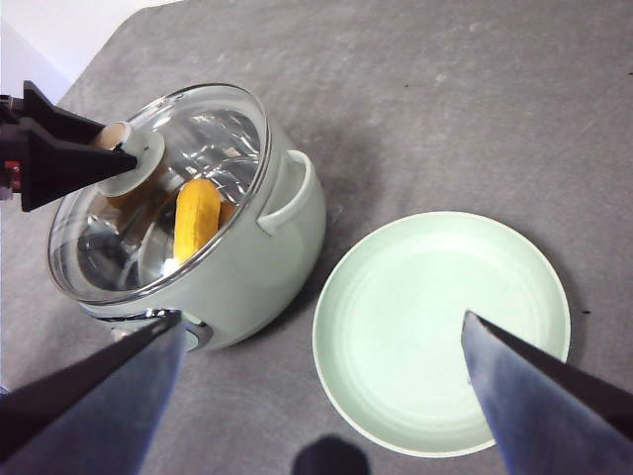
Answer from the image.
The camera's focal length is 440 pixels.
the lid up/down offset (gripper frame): 10mm up.
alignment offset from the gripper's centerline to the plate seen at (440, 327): 94mm right, 128mm down.
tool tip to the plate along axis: 207mm.
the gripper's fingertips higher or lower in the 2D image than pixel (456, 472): Higher.
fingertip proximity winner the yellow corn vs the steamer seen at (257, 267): The steamer.
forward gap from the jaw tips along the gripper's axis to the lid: 358mm.
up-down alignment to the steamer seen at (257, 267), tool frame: 82mm down.
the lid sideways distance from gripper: 98mm left.
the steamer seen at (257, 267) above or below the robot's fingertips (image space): Above.
